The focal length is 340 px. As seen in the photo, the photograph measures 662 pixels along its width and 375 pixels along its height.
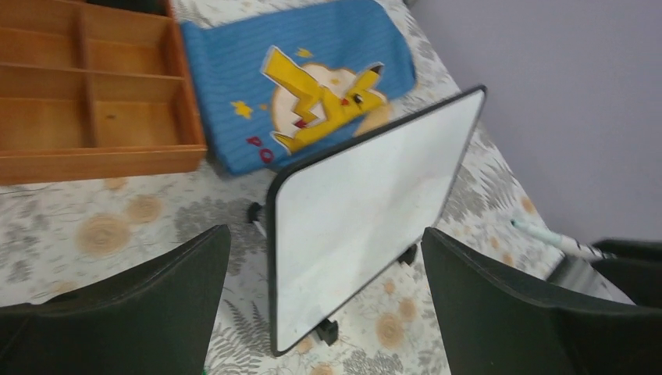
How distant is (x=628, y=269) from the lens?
0.20 meters

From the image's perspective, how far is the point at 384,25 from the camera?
62.4cm

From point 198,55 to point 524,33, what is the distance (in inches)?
25.86

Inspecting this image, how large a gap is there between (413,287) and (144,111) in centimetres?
39.3

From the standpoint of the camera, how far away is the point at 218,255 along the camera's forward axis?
0.13 meters

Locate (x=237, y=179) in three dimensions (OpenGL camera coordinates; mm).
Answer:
(-111, 14, -391)

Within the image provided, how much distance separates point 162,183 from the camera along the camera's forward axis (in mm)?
346

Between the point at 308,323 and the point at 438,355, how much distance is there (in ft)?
0.68

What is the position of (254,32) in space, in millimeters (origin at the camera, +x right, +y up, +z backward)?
(-114, 230, -484)

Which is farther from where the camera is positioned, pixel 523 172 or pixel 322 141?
pixel 523 172

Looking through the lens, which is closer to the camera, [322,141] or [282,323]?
[282,323]

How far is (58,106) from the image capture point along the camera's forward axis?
0.32m

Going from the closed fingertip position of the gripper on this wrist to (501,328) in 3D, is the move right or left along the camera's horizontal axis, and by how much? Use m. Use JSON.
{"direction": "right", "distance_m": 0.044}

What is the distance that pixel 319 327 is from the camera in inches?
13.64

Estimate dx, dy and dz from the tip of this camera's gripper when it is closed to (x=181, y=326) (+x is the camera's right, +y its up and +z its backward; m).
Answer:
(-0.043, -0.022, 0.049)

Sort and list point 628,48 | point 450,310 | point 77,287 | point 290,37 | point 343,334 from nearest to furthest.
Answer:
point 450,310 → point 77,287 → point 343,334 → point 290,37 → point 628,48

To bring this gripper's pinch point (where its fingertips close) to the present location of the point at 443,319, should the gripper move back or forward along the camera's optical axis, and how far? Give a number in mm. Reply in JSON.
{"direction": "back", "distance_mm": 27}

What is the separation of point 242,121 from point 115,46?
0.536 ft

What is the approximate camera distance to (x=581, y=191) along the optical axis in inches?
27.43

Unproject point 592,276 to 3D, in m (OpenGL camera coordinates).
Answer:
(0.552, -0.183, -0.706)

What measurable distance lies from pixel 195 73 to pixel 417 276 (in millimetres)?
380

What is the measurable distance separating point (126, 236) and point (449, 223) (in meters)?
0.45

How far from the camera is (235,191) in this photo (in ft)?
1.26

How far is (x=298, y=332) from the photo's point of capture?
31.7cm

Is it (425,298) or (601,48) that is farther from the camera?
(601,48)

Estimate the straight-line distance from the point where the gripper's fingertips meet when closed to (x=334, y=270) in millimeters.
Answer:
170

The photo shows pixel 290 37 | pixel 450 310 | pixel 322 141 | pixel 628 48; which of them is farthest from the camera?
pixel 628 48
